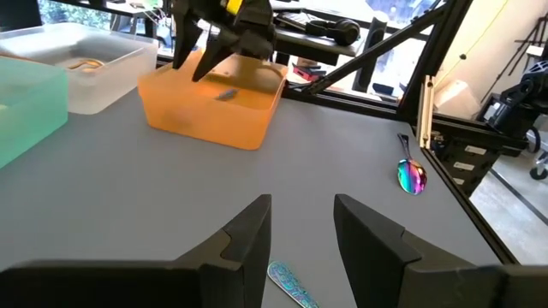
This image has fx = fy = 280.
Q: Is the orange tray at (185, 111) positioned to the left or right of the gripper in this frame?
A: left
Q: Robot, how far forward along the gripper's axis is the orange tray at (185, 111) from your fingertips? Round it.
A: approx. 26 cm
